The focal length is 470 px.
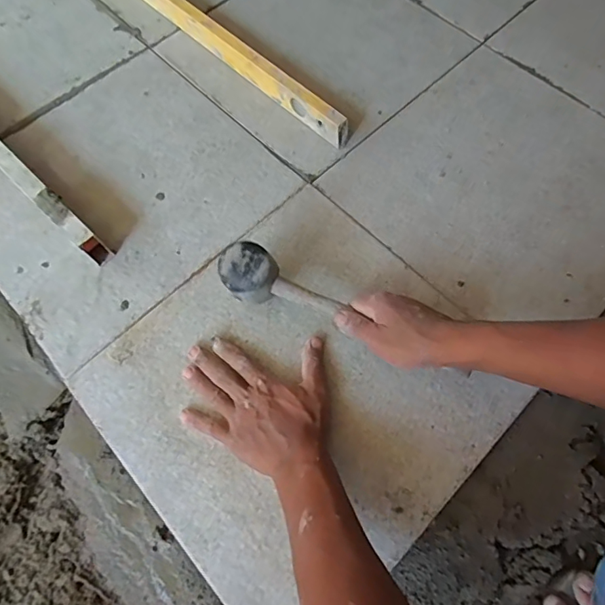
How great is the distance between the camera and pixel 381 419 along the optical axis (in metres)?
0.543

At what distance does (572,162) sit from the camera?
0.647m

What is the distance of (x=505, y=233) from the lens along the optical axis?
619 mm

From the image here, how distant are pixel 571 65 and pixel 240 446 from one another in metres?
0.765

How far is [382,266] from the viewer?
612mm

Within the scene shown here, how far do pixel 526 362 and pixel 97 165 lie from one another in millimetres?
643

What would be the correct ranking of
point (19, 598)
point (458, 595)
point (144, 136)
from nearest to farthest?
point (458, 595), point (19, 598), point (144, 136)

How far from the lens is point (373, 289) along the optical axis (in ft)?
1.970

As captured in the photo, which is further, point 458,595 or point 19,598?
point 19,598

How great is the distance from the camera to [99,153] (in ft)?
2.376

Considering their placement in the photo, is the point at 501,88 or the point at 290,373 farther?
the point at 501,88

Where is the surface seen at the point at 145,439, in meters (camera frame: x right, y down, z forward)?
(-0.173, 0.150, 0.561)

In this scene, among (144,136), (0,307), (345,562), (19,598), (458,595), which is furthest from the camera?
(144,136)

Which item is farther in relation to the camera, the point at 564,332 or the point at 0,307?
the point at 0,307

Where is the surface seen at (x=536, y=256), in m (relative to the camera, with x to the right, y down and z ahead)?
(0.311, -0.062, 0.605)

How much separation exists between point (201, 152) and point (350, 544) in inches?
21.94

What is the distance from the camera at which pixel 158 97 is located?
757mm

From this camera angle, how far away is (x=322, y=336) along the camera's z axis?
0.581 m

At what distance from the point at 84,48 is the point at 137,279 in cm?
46.7

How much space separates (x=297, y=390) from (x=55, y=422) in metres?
0.299

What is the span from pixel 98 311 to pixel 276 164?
311mm

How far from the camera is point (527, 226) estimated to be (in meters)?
0.620

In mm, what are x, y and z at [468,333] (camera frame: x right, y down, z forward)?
(154, 28, 433)
